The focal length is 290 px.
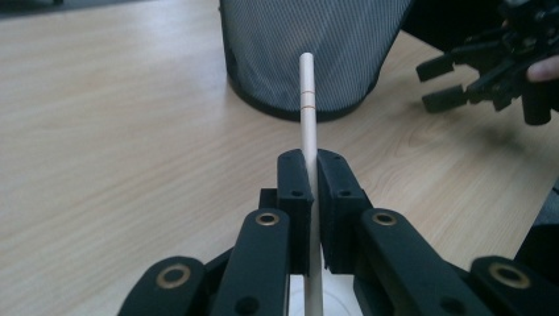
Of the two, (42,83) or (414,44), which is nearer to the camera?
(42,83)

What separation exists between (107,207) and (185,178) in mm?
64

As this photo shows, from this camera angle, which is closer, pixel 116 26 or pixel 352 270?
pixel 352 270

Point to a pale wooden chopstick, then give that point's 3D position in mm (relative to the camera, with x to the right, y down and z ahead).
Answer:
[306,112], at (12, -21, 132)

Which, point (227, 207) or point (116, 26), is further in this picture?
point (116, 26)

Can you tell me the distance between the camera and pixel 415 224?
257 millimetres

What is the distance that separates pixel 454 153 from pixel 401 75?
158 millimetres

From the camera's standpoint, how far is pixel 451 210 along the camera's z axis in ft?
0.90

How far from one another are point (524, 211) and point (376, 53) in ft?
0.71

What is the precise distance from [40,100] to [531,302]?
39.1cm

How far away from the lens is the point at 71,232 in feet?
0.69

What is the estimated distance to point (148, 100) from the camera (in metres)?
0.32

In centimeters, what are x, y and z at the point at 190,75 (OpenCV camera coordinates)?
(-11.2, -10.4, 35.8)

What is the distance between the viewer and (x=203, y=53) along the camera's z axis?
397 mm

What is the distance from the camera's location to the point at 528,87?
0.29 meters

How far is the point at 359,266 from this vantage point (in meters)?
0.08

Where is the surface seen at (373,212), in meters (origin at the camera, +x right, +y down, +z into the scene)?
(0.025, 0.014, 0.075)

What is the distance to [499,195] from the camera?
11.61 inches
